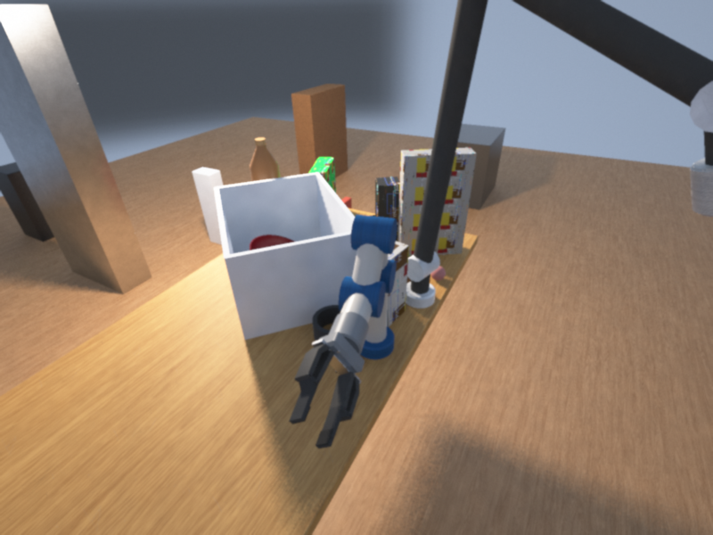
Comparing how far the surface at <491, 254> and the box at pixel <454, 202> are from the camera, the nearer is the box at pixel <454, 202>.
The distance from the camera to the surface at <598, 463> is 152 centimetres.
In this image, the depth of the surface at <313, 302> is roughly 90 centimetres.
The surface at <332, 185> has a depth from the camera of 137 centimetres.
The distance between the lens and the surface at <321, 345> is 55 centimetres.
The distance separating the box at pixel <454, 202> and the surface at <695, 362> is roughly 178 centimetres.
The surface at <83, 134> sits 208 centimetres from the camera.
